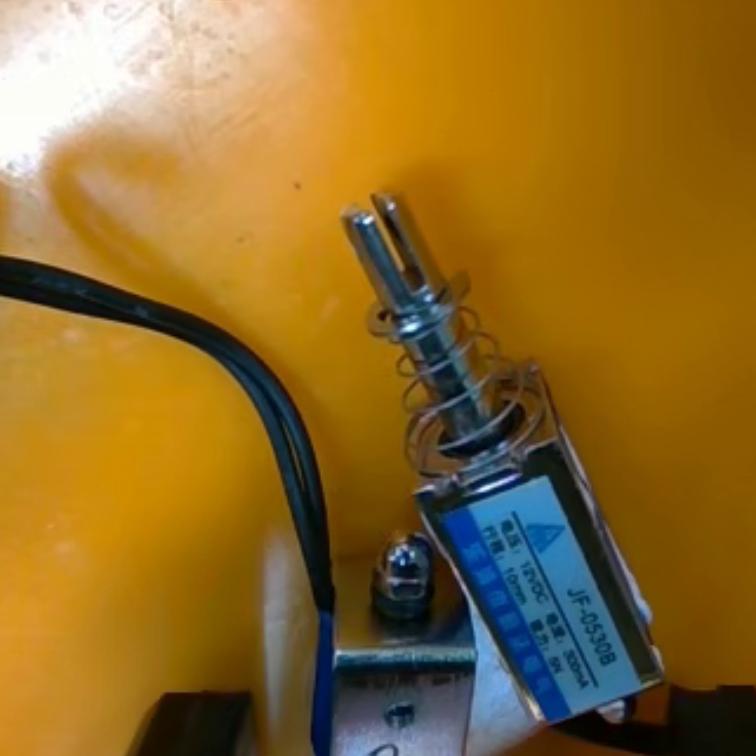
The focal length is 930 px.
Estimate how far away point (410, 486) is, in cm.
9.5
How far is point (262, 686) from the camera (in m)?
0.10
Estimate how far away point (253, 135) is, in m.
0.08
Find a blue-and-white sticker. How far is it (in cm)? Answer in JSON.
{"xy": [524, 556], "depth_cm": 8.1}
